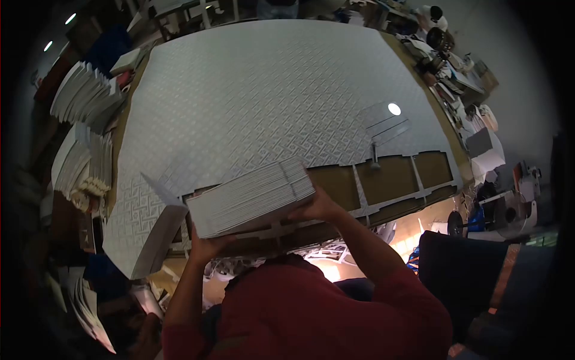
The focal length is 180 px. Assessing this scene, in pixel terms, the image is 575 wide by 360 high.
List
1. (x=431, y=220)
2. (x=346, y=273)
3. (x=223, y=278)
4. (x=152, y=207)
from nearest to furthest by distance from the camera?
1. (x=152, y=207)
2. (x=223, y=278)
3. (x=346, y=273)
4. (x=431, y=220)

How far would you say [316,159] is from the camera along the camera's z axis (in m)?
0.56

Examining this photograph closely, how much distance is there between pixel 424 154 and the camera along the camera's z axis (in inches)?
23.83

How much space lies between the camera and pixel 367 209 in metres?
0.52

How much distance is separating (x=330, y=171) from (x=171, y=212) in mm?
468

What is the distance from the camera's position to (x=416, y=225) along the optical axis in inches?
55.95

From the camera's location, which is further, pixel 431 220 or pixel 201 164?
pixel 431 220

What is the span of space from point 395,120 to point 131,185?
936 millimetres

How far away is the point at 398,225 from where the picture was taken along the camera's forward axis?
1415 mm

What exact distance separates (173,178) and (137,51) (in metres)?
0.97

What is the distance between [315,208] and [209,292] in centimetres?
127.4

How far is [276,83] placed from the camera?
64.8 centimetres

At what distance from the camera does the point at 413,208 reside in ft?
1.75

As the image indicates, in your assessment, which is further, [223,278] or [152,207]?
[223,278]

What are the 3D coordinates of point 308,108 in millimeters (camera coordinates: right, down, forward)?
(85, -235, 620)

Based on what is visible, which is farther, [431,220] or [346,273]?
[431,220]

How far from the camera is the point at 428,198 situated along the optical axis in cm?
54.3

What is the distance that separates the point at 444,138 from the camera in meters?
0.63

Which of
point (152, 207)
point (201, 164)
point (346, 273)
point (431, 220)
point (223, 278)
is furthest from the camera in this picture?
point (431, 220)

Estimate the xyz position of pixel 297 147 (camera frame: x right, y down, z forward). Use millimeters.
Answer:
(39, -89, 573)

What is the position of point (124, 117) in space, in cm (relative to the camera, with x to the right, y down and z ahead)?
(-74.3, -26.8, 57.5)

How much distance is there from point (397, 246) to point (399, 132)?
4.085ft

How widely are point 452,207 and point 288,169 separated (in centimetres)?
231.0
